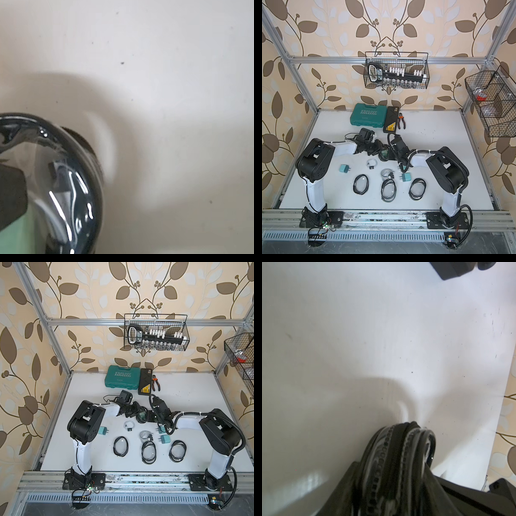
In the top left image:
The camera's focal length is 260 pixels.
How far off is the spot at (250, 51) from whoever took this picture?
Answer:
It's 0.106 m away.
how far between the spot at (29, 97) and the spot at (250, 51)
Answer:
approx 0.095 m
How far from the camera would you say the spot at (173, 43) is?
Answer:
It's roughly 0.113 m from the lens.
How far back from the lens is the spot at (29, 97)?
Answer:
It's 0.126 m away.
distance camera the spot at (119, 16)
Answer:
Somewhere near 0.121 m.
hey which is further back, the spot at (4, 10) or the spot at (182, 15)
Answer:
That would be the spot at (4, 10).
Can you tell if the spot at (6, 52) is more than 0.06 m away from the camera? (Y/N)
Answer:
Y
